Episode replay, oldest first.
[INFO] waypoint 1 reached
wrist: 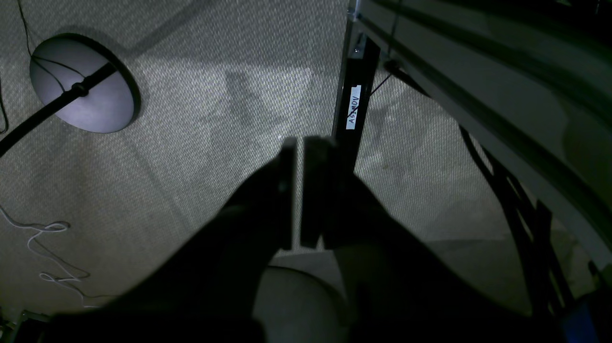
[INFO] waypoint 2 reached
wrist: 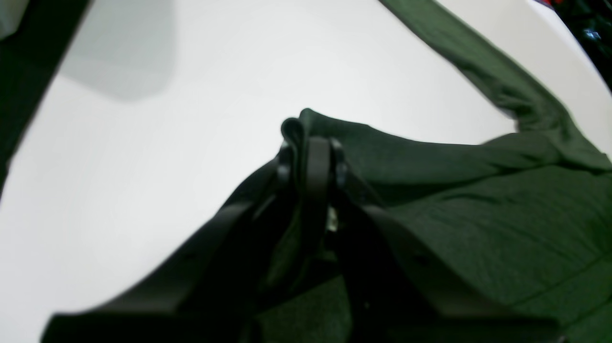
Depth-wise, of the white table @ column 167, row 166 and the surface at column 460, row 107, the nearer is the white table @ column 167, row 166.
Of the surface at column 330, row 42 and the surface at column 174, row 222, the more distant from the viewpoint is the surface at column 330, row 42.
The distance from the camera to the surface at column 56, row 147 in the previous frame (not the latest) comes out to 61.7 centimetres.
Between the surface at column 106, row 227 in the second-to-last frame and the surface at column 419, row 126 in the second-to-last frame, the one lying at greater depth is the surface at column 106, row 227 in the second-to-last frame.
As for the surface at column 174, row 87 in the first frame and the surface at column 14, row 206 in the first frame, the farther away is the surface at column 14, row 206 in the first frame.
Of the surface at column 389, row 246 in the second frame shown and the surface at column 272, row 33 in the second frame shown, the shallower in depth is the surface at column 389, row 246 in the second frame shown.
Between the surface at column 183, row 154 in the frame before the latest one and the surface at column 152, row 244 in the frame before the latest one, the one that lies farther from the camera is the surface at column 152, row 244 in the frame before the latest one.
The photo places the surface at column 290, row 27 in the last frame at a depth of 31.7 centimetres.
